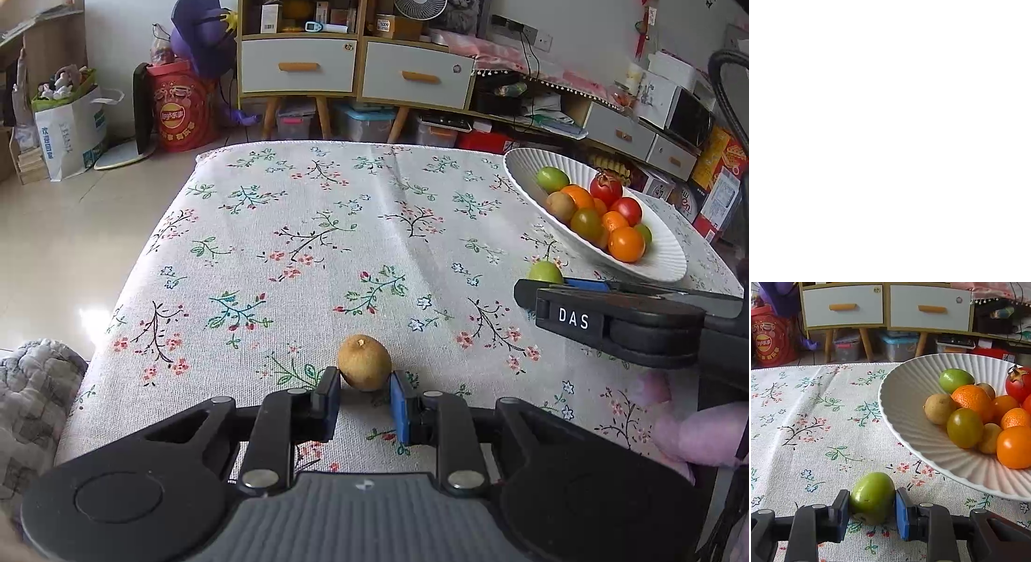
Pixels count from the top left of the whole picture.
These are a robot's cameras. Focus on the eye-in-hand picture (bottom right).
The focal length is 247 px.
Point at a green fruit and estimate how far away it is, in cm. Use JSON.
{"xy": [873, 496], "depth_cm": 12.9}
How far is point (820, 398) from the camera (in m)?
0.277
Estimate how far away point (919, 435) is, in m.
0.166
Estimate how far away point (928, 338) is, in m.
1.099
